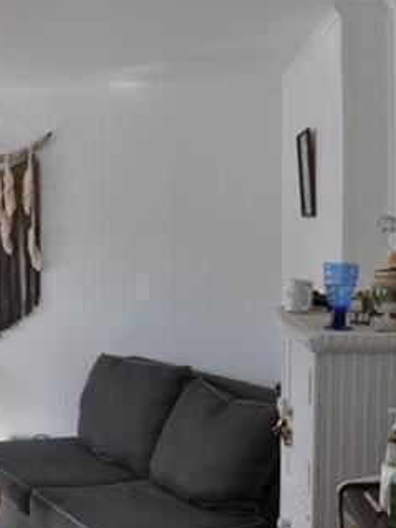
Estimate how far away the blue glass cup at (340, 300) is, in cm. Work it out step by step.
Endpoints: (340, 261), (340, 330)
Real size ≈ 17.8 cm
Size in the image = 330 - 261 = 69 px
Focal length ≈ 830 px
Distance from the camera = focal length · real size / size in the image = 830 · 17.8 / 69 = 214.1 cm
